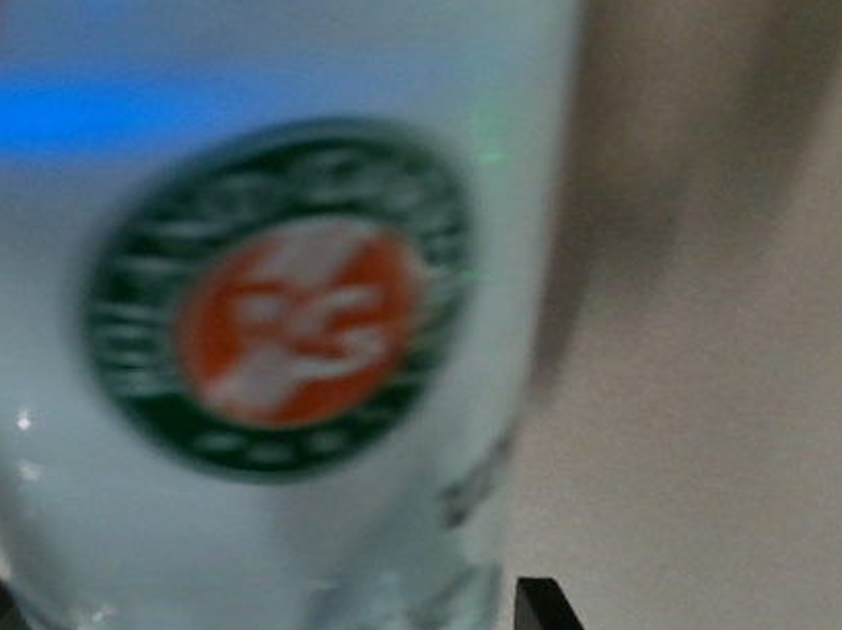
Compute the distance between the fingertips and the round green-orange logo at (x=266, y=334).
8.1 cm
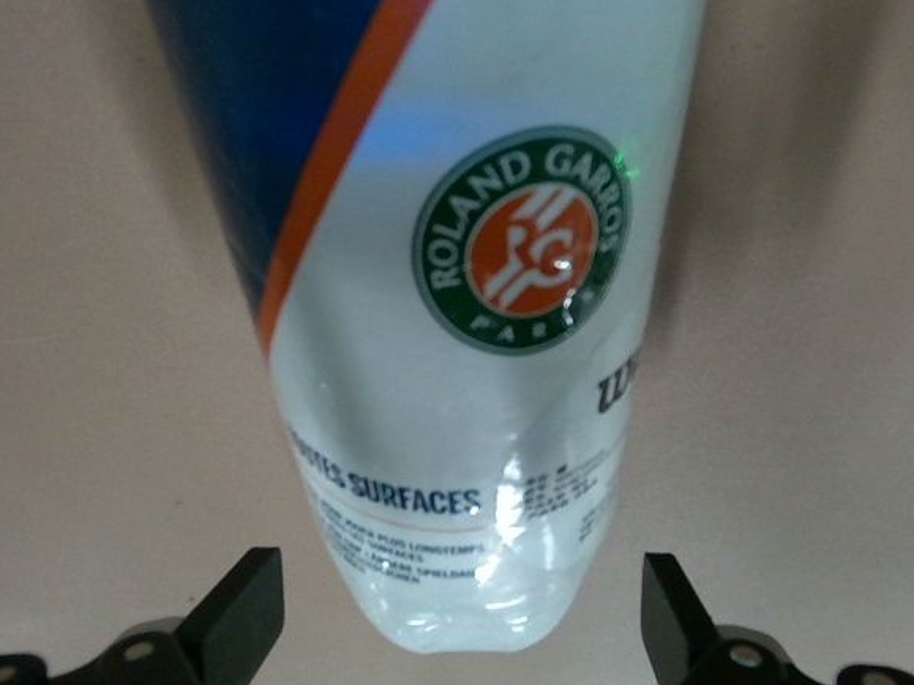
Compute the distance between the fingertips and the ball can at (x=450, y=286).
11.4 cm
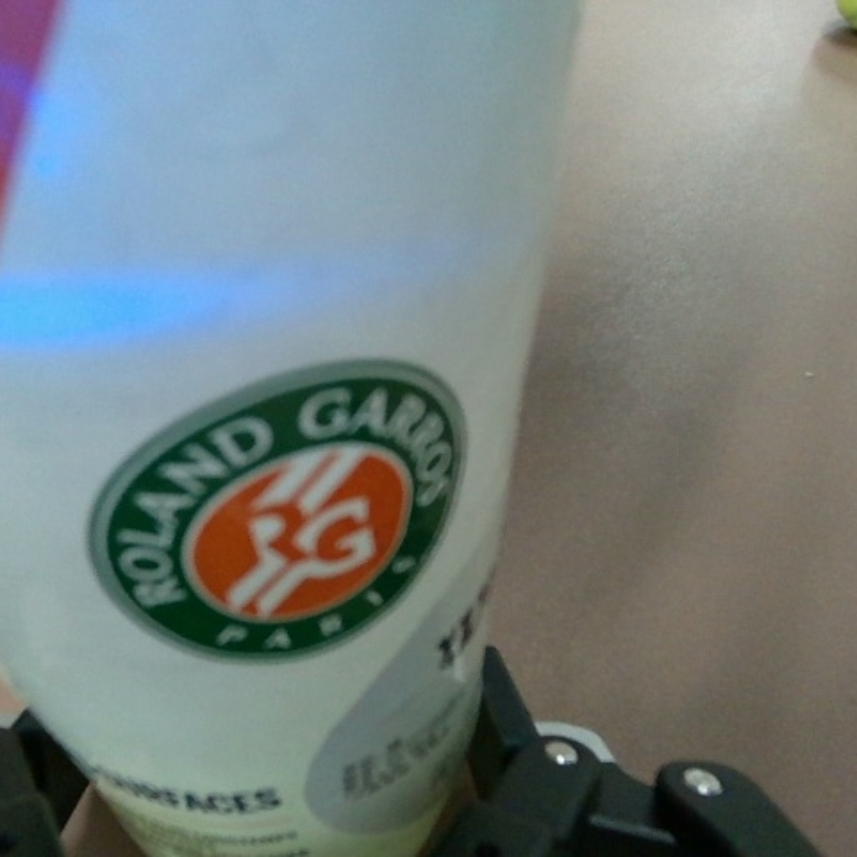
Compute the distance between the fingertips and the can at (x=277, y=357).
12.7 cm
